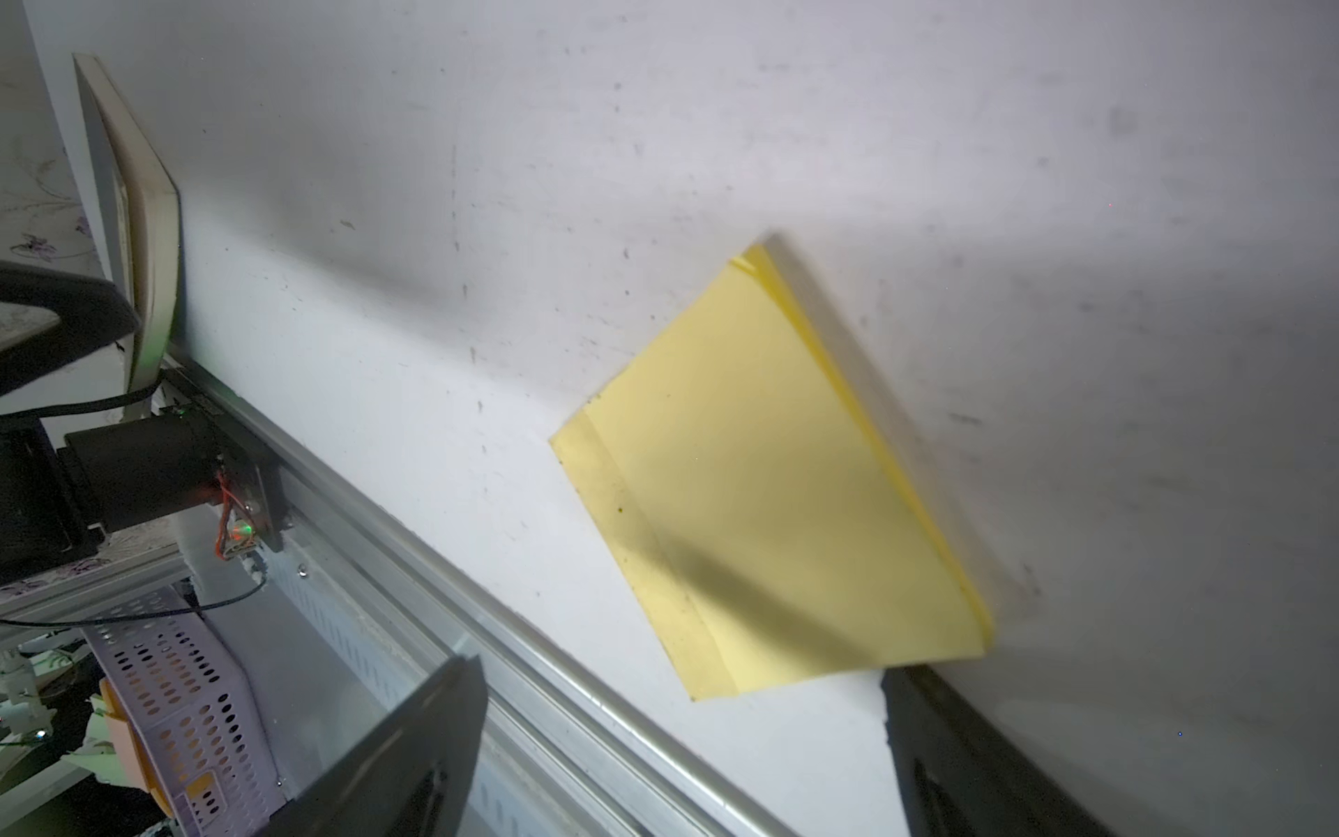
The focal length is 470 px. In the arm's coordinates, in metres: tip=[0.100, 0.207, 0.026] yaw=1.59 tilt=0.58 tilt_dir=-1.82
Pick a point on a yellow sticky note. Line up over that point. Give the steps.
Yellow sticky note: at (788, 565)
Where the gripper would land: (726, 614)
Offset right in the image: about 0.013 m
Offset up in the image: about 0.019 m
Image right, in the arm's axes = (cos(yaw), sin(yaw)) = (cos(1.59), sin(1.59)) = (-0.019, 1.000)
Image up, in the arm's axes = (-sin(yaw), cos(yaw)) = (-1.000, -0.019)
Move = offset right * image right + offset up * image up = 0.013 * (-0.019, 1.000) + 0.019 * (-1.000, -0.019) = (-0.019, 0.013) m
Goal = tip + move = (0.100, 0.207) + (-0.019, 0.013) = (0.081, 0.220) m
Distance to move = sqrt((-0.019)^2 + 0.013^2) = 0.023 m
Lined up to begin with (within 0.02 m)? 0.023 >= 0.02, so no
